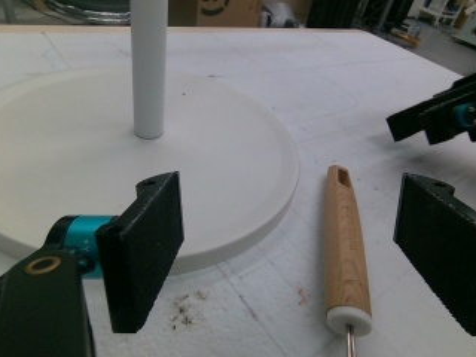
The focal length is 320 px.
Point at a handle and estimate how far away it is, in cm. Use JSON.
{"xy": [345, 240], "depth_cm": 17.1}
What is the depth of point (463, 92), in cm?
25.5
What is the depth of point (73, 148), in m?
0.19
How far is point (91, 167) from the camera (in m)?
0.18
